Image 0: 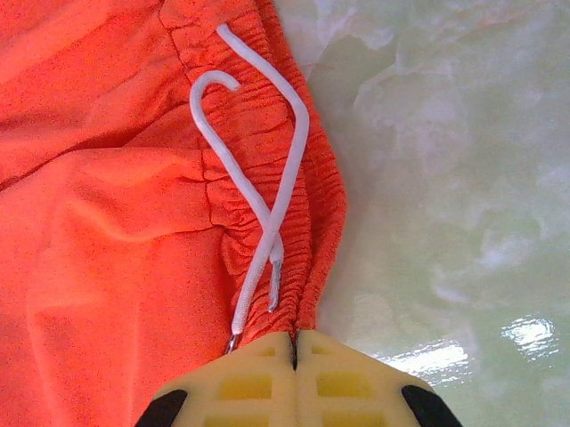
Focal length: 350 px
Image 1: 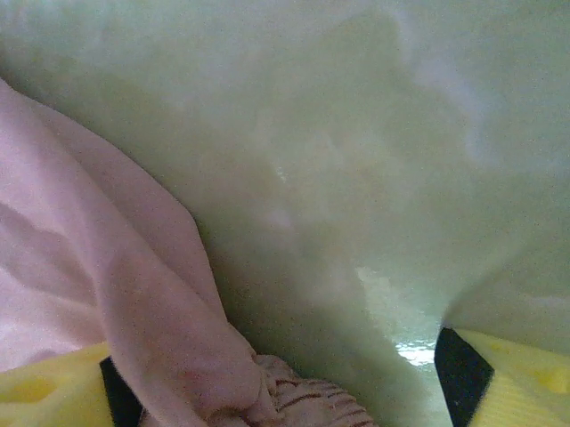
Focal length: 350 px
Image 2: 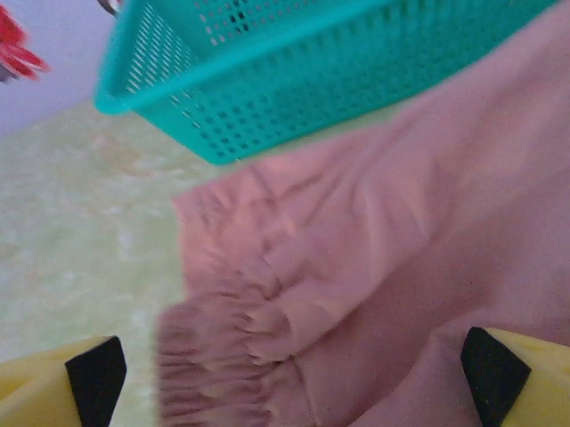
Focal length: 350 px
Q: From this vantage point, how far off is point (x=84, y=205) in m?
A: 0.348 metres
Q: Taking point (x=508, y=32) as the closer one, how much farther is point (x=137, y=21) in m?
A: 0.077 metres
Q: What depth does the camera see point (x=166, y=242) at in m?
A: 0.282 metres
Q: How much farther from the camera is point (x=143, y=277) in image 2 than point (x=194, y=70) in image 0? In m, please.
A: 0.096 metres
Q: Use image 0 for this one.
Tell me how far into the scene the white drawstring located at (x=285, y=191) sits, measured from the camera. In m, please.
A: 0.151 metres
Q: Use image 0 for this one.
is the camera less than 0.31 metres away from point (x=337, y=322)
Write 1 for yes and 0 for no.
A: 1
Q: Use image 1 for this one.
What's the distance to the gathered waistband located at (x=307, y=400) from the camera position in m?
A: 0.093 metres
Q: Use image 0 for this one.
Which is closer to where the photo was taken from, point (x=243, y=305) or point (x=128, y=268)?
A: Point (x=243, y=305)
